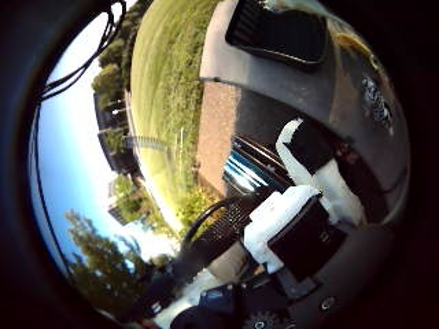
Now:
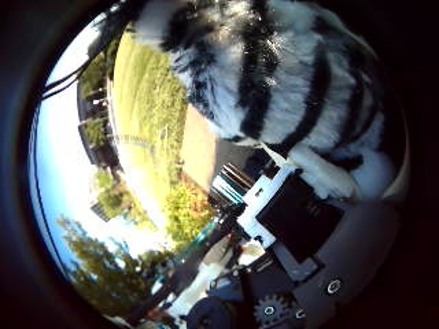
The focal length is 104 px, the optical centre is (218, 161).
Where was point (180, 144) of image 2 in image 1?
[196, 146]
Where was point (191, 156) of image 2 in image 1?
[207, 158]
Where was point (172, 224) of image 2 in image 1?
[185, 228]
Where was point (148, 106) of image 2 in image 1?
[165, 111]
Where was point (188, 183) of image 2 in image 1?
[204, 186]
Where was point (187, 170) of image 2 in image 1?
[203, 173]
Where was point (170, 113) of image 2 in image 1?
[185, 115]
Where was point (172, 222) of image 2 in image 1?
[185, 227]
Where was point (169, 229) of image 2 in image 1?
[182, 233]
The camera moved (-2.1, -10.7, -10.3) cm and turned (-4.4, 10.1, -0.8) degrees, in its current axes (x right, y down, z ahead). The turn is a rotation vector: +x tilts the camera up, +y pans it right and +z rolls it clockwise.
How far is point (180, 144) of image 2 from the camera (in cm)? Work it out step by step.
Match in image 1: (196, 146)
Lens distortion: small
Corrected for the turn = (196, 146) rotated by (4.4, -10.1, 0.8) degrees = (176, 136)
Shift in y = 136 - 144 = -8 px, too small to triangulate
Depth by eye: about 178.9 cm
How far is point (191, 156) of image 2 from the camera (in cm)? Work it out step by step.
Match in image 1: (207, 158)
Lens distortion: small
Corrected for the turn = (207, 158) rotated by (4.4, -10.1, 0.8) degrees = (188, 149)
Shift in y = 149 - 156 = -7 px, too small to triangulate
Depth by eye: about 174.3 cm
